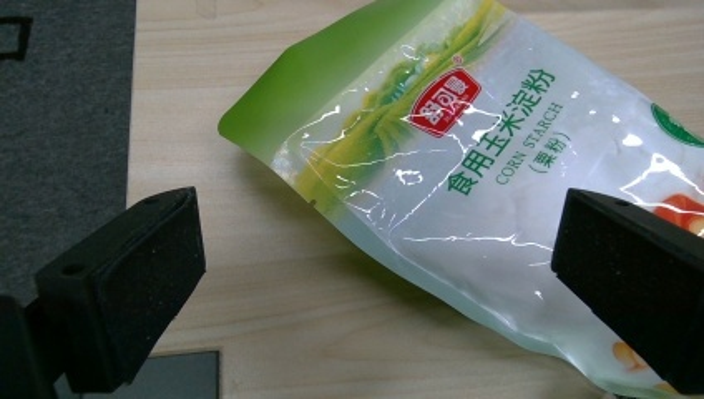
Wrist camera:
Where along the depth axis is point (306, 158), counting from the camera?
136 mm
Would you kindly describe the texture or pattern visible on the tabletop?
The tabletop has a fine, streaky wood-grain pattern.
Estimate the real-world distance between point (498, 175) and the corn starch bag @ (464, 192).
16 mm
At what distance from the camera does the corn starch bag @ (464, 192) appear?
140 mm
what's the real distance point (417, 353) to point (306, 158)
89 mm
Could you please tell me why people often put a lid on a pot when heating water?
A lid keeps heat and steam in, so the water boils sooner and less energy is used.
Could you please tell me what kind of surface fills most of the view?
It is a pale, light-brown surface that looks like wood.
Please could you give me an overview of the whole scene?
A shiny green and white plastic bag printed with the words "CORN STARCH" lies at an angle on a light wood-grain surface. Two black gripper fingers reach in from the left and right sides, and a dark grey area is visible along the left edge.
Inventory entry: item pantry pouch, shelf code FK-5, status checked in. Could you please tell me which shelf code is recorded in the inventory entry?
The recorded shelf code is FK-5.
